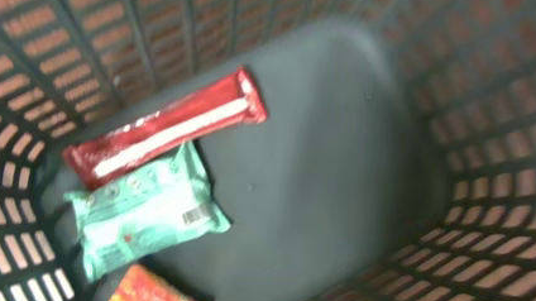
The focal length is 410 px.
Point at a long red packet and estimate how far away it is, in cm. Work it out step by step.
Position in the image: (226, 104)
Edges: (79, 174), (257, 92)
Apparent size = √((257 − 79)² + (174 − 92)²) = 196 px
Real size ≈ 17.2 cm
Distance from the camera = focal length × real size ÷ apparent size = 410 × 17.2 ÷ 196 = 36.0 cm
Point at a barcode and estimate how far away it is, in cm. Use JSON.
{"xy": [199, 213], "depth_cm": 34.8}
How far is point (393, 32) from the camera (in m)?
0.369
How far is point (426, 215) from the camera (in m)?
0.390
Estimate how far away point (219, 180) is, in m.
0.378
